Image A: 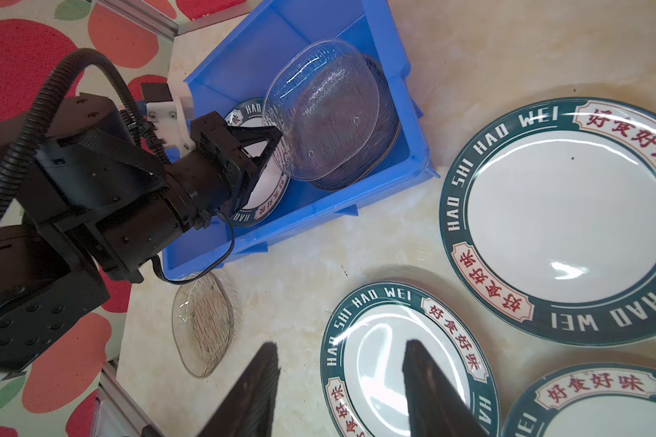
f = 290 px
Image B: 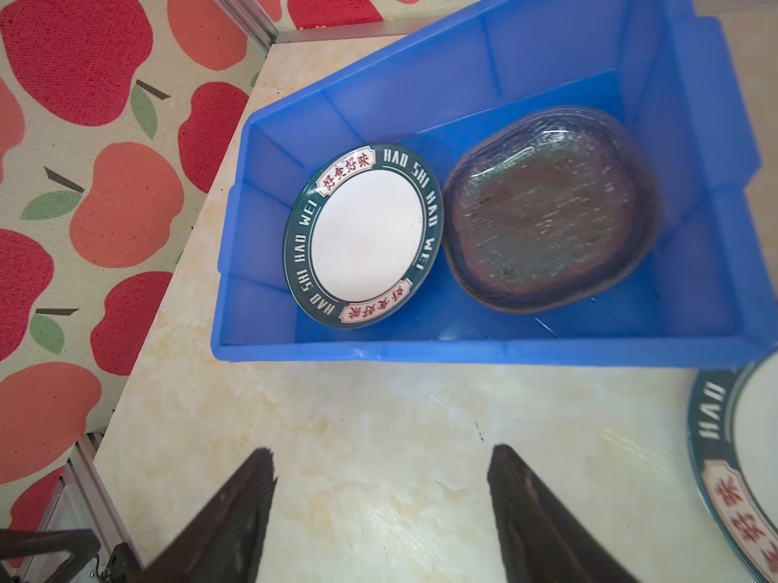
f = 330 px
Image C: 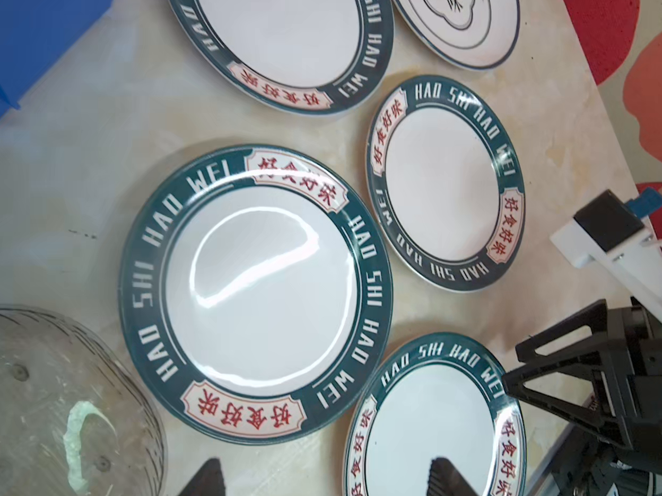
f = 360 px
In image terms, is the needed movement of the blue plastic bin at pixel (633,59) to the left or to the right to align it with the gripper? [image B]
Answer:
left
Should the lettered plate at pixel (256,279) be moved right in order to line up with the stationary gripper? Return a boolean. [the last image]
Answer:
true
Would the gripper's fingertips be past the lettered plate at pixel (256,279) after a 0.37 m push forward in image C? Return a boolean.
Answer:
true
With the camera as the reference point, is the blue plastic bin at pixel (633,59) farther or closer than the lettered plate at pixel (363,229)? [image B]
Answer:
closer
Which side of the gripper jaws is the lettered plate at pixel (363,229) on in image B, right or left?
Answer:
left
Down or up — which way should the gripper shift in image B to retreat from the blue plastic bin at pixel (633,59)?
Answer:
down
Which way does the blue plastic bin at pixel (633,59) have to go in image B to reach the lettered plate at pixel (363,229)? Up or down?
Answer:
down
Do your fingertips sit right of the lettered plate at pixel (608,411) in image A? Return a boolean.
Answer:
false
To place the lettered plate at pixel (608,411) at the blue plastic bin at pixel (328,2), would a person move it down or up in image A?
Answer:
up
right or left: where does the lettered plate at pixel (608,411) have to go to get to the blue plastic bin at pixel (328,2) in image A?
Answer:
left
